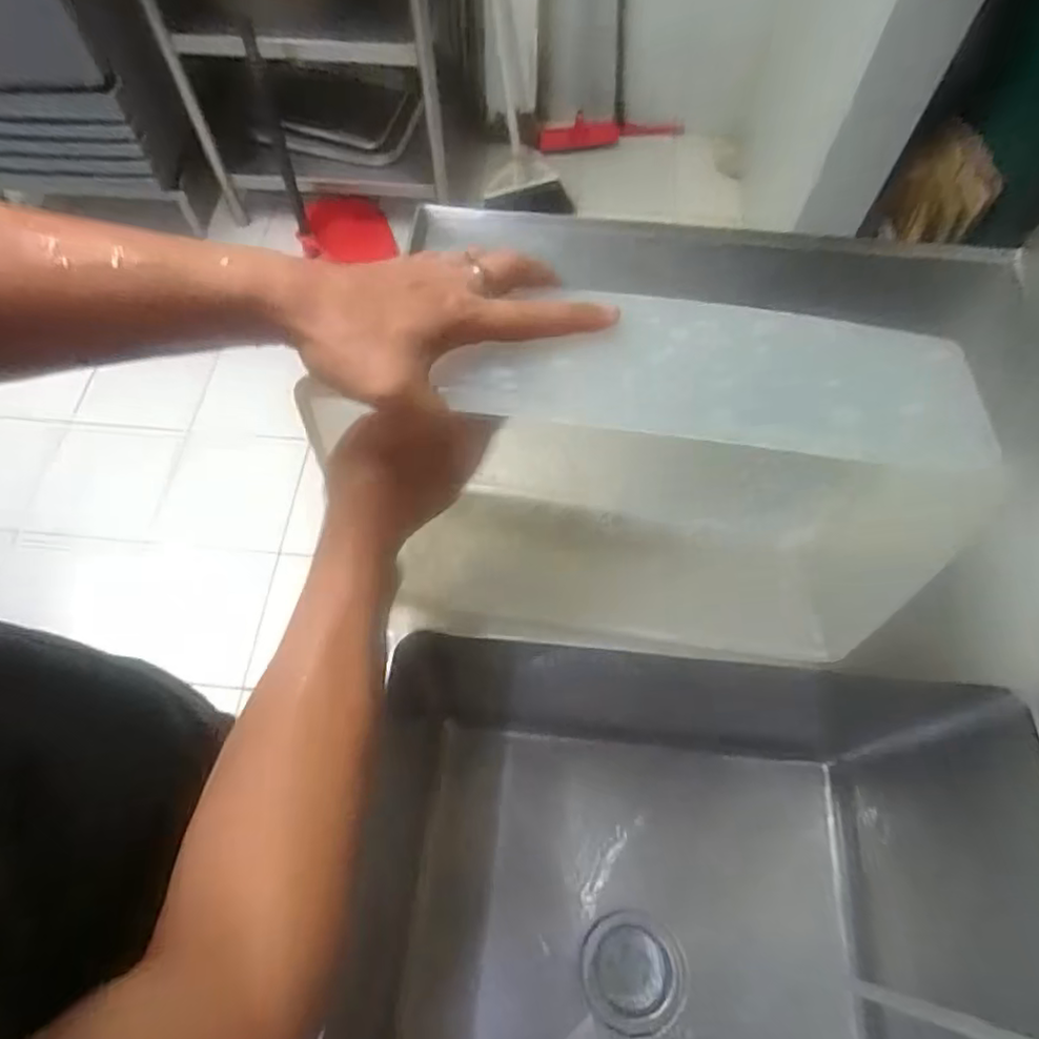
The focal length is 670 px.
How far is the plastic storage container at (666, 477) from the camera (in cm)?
46.0
